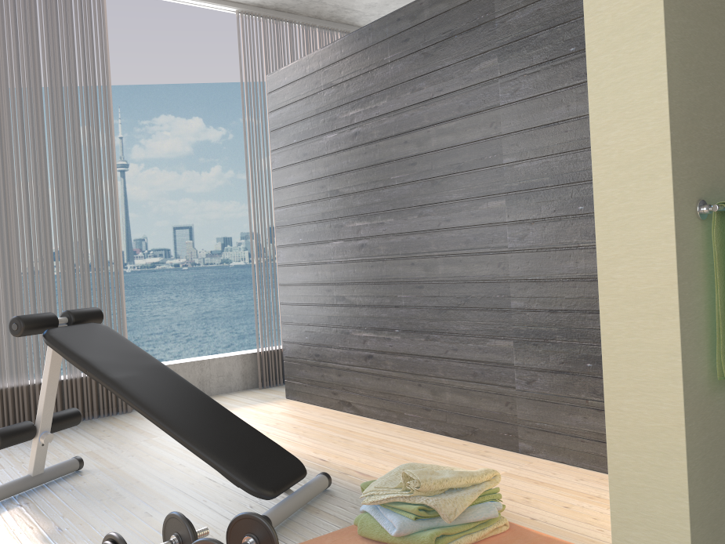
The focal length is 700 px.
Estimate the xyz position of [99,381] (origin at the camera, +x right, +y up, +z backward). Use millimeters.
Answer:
(-979, -406, -2586)

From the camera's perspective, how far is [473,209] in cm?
318

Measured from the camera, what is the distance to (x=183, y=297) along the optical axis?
3305 cm

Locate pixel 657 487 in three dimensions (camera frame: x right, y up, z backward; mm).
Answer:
(670, -490, -1573)

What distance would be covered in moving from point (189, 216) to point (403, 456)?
31.3 meters

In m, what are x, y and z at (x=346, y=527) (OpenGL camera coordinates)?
(-0.05, -0.85, -2.31)

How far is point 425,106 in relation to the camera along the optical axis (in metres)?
3.39

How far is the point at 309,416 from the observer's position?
13.2ft

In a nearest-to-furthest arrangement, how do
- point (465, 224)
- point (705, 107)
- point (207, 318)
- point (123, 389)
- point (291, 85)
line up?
point (705, 107), point (123, 389), point (465, 224), point (291, 85), point (207, 318)

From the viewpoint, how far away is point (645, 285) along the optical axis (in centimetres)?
157

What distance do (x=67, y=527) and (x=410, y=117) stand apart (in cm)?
235

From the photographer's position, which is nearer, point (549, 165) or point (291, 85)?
point (549, 165)

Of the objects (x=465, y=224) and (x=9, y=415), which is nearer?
(x=465, y=224)

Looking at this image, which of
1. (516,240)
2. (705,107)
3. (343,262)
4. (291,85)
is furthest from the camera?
(291,85)

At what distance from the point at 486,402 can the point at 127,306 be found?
31.8 metres

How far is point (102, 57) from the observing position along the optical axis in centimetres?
440

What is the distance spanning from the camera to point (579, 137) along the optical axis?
8.88ft

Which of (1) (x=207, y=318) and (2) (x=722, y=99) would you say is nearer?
(2) (x=722, y=99)

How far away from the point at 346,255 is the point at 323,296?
14.1 inches

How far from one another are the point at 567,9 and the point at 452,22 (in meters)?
0.64

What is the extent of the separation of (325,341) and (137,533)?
1970 mm

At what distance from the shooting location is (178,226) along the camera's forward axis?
33.0 m

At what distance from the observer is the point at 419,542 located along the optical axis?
202cm
